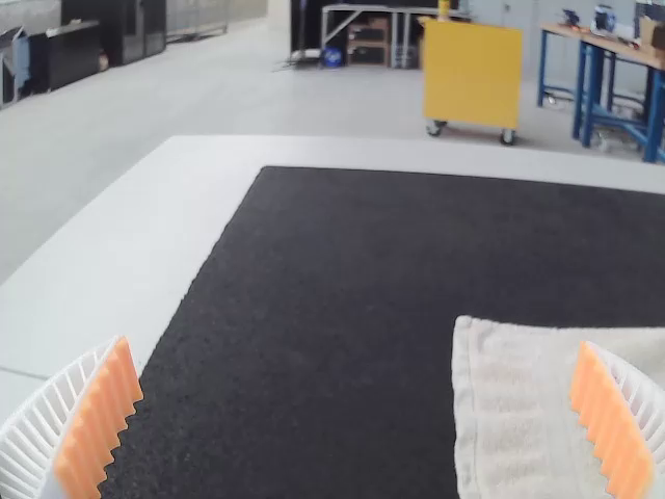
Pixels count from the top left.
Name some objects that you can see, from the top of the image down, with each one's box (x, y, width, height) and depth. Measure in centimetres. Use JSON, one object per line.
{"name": "black cabinet", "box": [61, 0, 105, 65], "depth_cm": 725.3}
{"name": "yellow tool cart", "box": [422, 18, 100, 128], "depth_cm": 395.4}
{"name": "cardboard box", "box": [369, 18, 20, 13], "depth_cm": 690.5}
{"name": "black cabinet", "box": [29, 21, 72, 72], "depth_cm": 597.5}
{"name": "cardboard box", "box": [348, 24, 42, 19], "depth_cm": 703.2}
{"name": "blue workbench", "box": [573, 34, 92, 128], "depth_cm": 412.2}
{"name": "cardboard box", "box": [347, 42, 43, 25], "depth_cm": 712.5}
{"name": "blue round object", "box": [323, 48, 19, 20], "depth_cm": 700.9}
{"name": "black mat", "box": [102, 167, 563, 332], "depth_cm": 45.8}
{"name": "white towel", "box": [452, 317, 213, 182], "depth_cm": 37.5}

